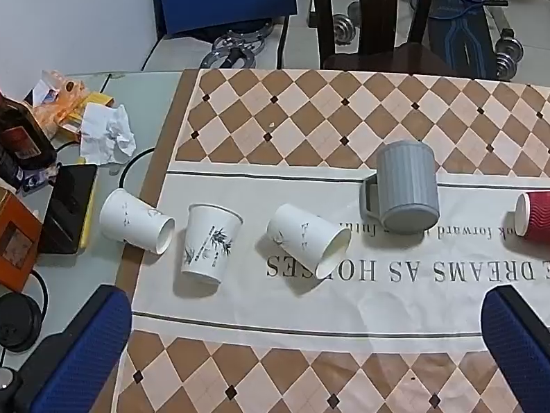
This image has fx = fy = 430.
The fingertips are 0.391 m off the tabletop.
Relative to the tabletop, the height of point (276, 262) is 0.000 m.
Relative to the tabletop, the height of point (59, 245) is 0.022 m.
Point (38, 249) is 0.018 m above the tabletop.
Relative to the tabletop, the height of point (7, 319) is 0.020 m.
